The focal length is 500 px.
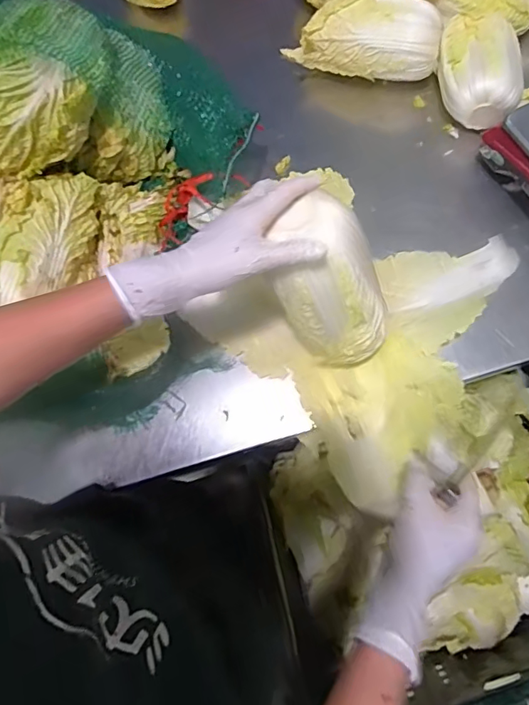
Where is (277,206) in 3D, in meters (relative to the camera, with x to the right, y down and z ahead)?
(0.012, -0.129, 0.419)

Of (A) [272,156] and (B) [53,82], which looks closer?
(B) [53,82]

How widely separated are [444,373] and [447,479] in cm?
13.9

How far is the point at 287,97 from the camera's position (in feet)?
2.286

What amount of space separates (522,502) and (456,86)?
0.710 meters

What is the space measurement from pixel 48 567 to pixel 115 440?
0.270 m

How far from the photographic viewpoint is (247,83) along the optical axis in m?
0.709

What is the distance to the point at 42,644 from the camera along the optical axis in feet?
0.910

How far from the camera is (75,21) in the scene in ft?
1.755

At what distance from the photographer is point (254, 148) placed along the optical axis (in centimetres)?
66.9

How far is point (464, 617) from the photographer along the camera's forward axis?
34.26 inches

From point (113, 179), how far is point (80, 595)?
48.3cm

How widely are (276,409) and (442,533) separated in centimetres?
22.5

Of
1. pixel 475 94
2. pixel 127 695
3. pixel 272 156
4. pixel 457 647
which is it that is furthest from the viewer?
pixel 457 647

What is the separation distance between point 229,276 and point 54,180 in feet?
1.022

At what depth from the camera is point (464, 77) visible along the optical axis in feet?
1.902

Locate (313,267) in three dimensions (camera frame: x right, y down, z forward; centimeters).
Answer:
(4.4, -7.7, 42.7)

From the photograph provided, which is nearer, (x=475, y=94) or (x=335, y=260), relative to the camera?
(x=335, y=260)

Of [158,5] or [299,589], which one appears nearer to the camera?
[158,5]

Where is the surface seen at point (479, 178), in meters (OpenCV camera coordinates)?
(0.294, -0.237, 0.618)

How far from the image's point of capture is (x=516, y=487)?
0.906m

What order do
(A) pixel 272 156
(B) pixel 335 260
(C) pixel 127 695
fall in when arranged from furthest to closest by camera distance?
1. (A) pixel 272 156
2. (B) pixel 335 260
3. (C) pixel 127 695

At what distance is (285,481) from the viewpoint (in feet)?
3.178
